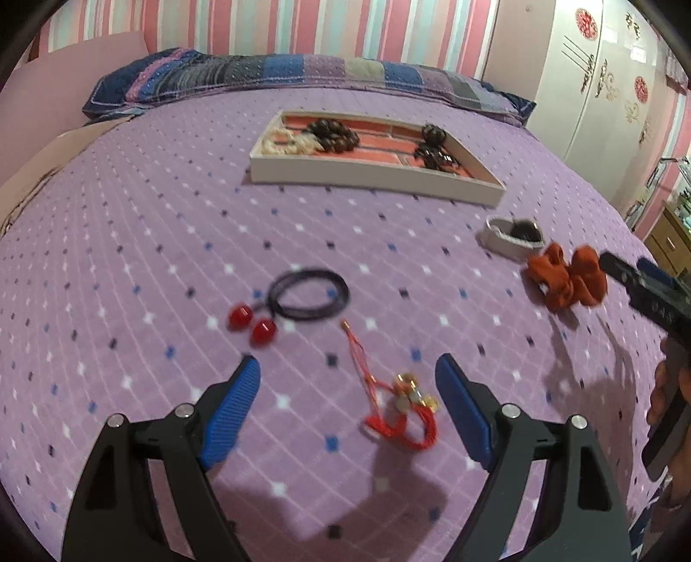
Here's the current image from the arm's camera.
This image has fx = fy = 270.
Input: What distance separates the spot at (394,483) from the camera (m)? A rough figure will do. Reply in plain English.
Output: Its depth is about 0.11 meters.
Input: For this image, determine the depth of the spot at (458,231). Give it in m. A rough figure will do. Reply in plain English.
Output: 0.27 meters or so.
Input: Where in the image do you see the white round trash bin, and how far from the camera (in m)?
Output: This image doesn't seem to have a white round trash bin in it.
